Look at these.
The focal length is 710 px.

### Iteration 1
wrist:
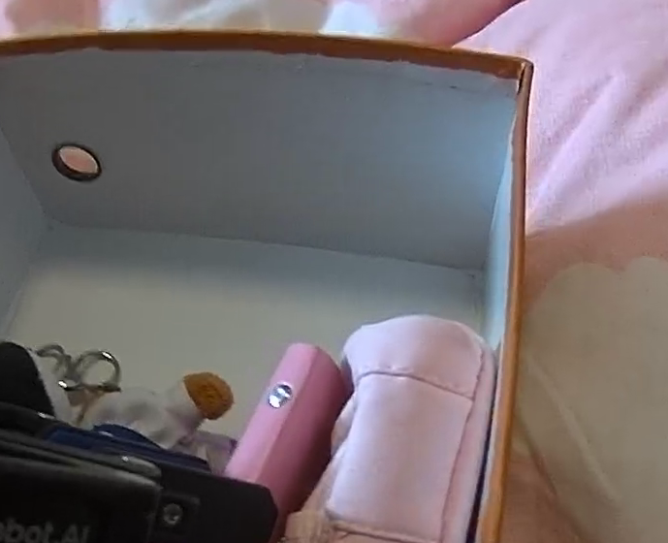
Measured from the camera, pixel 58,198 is 0.330 m away.
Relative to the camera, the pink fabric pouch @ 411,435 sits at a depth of 0.180 m.
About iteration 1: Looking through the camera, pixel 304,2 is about 0.430 m away.

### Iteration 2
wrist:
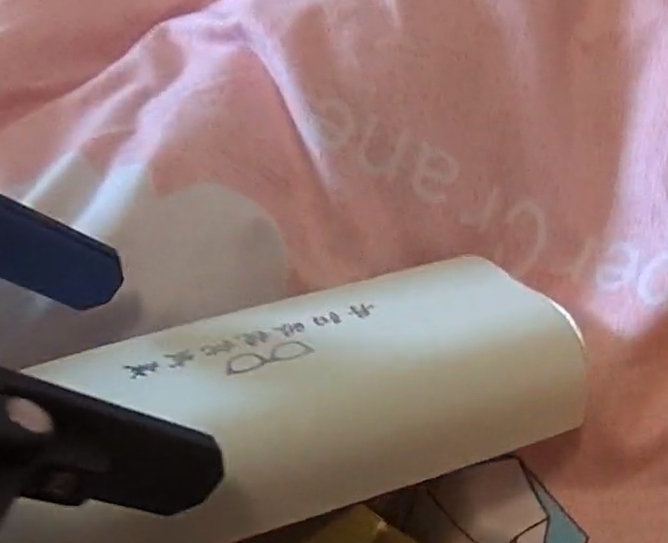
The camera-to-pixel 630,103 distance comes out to 0.218 m.
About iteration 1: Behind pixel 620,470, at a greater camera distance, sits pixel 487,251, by 0.086 m.
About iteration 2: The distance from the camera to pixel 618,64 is 0.223 m.
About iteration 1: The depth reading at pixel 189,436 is 0.239 m.
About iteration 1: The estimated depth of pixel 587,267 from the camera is 0.257 m.
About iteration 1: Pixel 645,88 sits 0.290 m from the camera.
